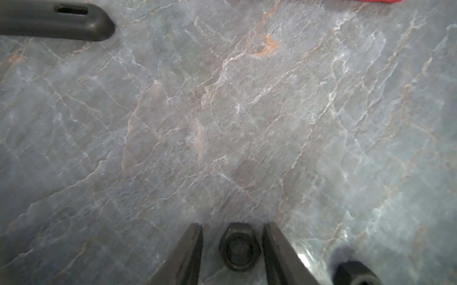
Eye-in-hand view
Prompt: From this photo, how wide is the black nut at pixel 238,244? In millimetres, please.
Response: About 22 mm, judging by the image.

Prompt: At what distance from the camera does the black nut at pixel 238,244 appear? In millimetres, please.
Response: Roughly 94 mm.

